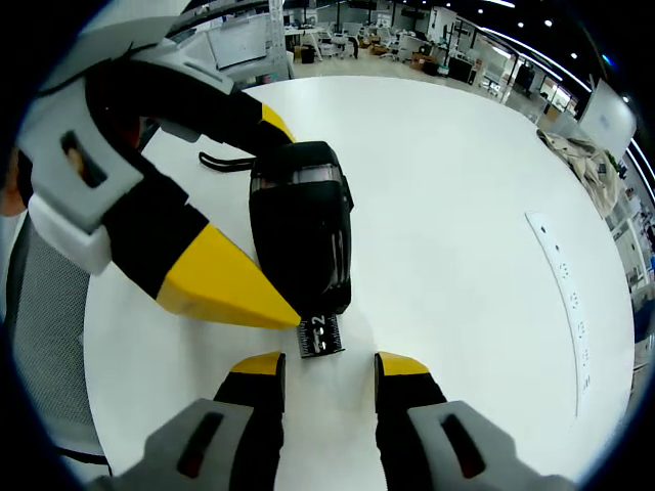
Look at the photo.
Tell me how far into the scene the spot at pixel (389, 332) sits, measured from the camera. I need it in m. Approx. 0.134 meters
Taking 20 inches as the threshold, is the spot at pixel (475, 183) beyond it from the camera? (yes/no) No
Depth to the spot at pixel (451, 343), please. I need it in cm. Approx. 12.8 centimeters
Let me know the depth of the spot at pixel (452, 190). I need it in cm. Approx. 19.7 centimeters
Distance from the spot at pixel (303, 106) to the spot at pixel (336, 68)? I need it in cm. Approx. 342.0 centimeters
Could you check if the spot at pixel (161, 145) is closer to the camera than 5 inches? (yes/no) No
